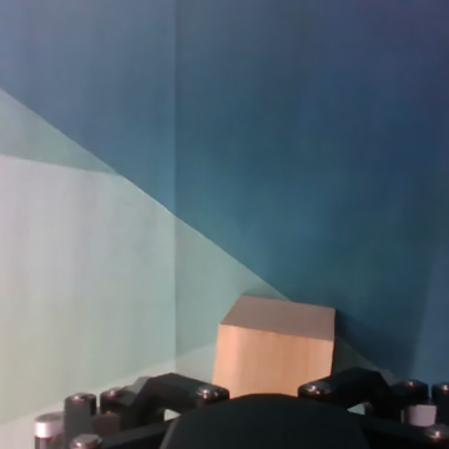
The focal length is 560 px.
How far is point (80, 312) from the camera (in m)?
0.34
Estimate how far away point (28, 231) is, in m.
0.34
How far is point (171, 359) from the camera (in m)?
0.34
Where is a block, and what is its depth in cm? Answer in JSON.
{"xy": [276, 337], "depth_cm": 27.0}
